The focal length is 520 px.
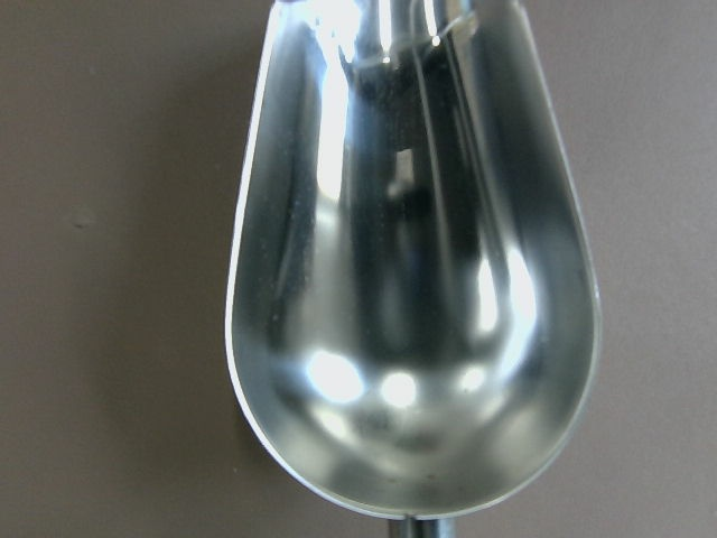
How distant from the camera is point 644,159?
170mm

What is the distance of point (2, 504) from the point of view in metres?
0.168

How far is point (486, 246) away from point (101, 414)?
0.132m

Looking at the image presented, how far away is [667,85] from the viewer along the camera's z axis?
0.168m

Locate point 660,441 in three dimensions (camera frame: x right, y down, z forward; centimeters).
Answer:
(10.5, 6.1, 18.1)

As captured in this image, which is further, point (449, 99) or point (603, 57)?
point (603, 57)

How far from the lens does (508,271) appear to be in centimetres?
14.5

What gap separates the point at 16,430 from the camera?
165mm

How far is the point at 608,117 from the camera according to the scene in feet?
0.549

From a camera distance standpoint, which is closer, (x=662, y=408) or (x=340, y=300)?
(x=340, y=300)

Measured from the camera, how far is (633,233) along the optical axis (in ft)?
0.565

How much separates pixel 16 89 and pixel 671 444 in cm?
24.3

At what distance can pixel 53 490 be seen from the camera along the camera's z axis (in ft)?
0.553

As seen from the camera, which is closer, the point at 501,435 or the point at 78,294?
the point at 501,435

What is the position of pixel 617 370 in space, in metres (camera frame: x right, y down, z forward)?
(0.088, 0.035, 0.177)

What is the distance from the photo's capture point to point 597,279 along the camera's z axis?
17.3 centimetres

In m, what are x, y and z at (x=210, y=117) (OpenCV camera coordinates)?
(-0.046, -0.046, 0.159)

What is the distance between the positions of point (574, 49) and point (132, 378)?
0.176 meters

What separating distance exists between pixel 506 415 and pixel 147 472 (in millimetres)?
117

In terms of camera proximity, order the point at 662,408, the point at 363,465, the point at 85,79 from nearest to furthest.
the point at 363,465, the point at 85,79, the point at 662,408

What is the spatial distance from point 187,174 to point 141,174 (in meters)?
0.014

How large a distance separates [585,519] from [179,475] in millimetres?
141

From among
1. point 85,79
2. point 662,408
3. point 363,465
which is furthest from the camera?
point 662,408
